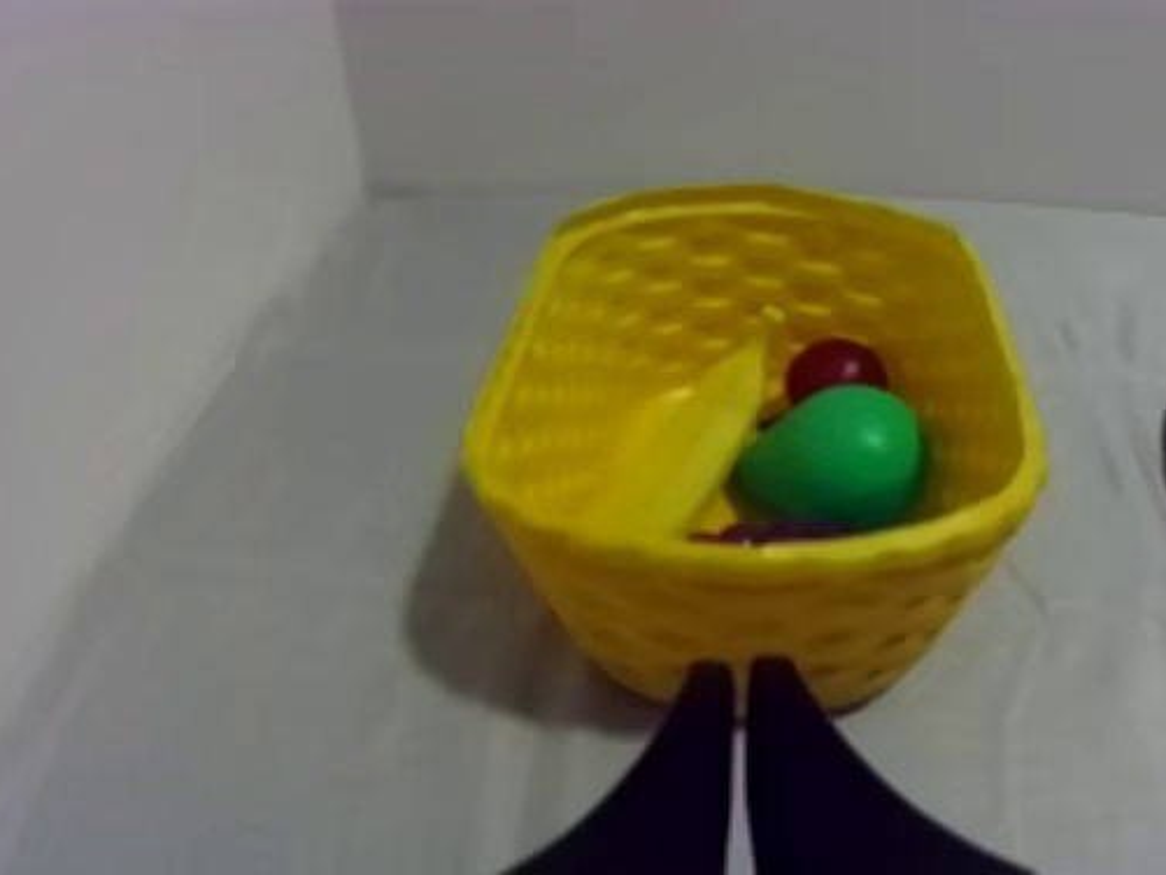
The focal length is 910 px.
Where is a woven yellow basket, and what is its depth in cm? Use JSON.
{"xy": [866, 620], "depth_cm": 26.2}
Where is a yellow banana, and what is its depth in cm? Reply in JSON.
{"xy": [680, 447], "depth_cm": 37.6}
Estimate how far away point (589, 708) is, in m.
0.309
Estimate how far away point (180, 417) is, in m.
0.439
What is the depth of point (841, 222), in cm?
40.0
